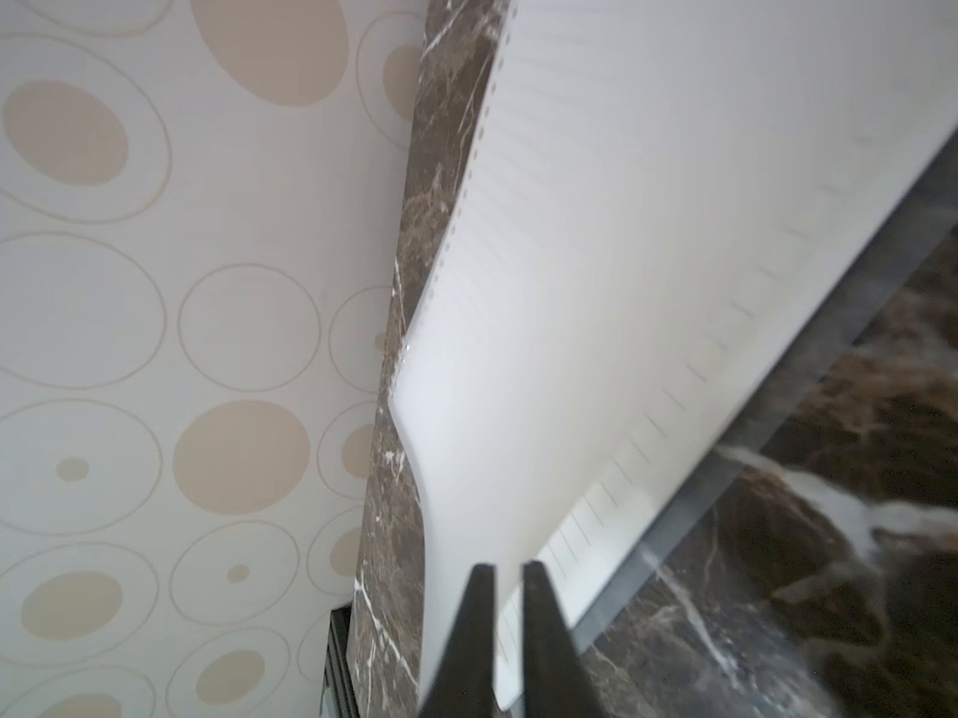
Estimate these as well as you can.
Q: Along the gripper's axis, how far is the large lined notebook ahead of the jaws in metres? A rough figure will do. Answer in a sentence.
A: The axial distance from the jaws to the large lined notebook is 0.06m.
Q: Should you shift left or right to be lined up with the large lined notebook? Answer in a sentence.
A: From the hand's current position, the large lined notebook is to the right.
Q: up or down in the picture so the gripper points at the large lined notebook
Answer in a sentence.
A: Judging by the wrist camera, the tool tip reaches alignment with the large lined notebook by moving up.
